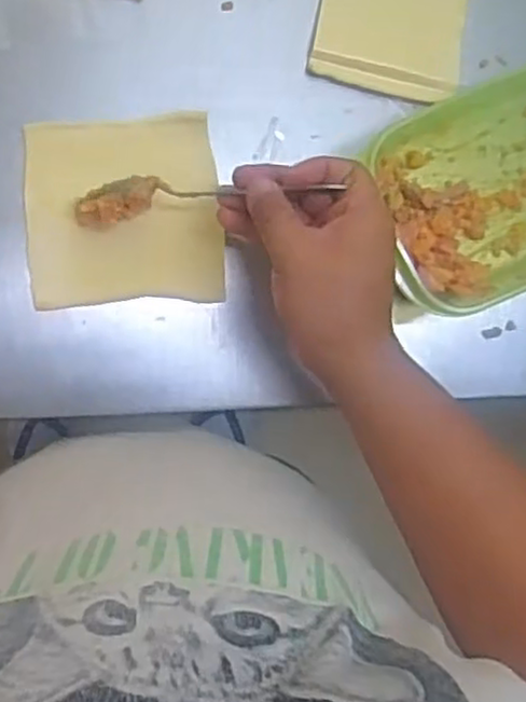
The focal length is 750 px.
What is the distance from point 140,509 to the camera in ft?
1.231

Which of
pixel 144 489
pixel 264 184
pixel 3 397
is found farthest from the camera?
pixel 3 397

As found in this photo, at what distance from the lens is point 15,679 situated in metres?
0.269

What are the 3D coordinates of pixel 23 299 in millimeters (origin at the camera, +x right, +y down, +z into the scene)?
(-161, -35, 490)

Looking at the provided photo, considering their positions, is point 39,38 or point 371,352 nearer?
point 371,352

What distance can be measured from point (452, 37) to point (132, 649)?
457mm

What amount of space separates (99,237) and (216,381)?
12.6 centimetres

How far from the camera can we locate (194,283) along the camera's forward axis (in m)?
0.514

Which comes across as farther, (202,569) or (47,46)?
(47,46)

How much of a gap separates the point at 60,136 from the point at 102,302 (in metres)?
0.115

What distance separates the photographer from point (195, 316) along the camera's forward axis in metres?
0.518

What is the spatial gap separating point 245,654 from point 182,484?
0.117m

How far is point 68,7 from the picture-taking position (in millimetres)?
487

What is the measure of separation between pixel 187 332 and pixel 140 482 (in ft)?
0.468

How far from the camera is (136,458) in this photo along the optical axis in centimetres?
43.1

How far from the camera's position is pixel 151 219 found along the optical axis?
500 mm

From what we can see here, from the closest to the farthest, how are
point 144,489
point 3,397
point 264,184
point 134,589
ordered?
point 134,589, point 144,489, point 264,184, point 3,397

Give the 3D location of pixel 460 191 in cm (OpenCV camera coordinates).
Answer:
(14.0, -11.6, 55.0)

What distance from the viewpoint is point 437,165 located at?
55.4 cm

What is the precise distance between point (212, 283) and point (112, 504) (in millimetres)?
186

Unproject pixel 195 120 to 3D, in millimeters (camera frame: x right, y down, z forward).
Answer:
(-46, -157, 496)

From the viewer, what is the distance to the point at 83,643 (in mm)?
288

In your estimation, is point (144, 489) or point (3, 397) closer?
point (144, 489)
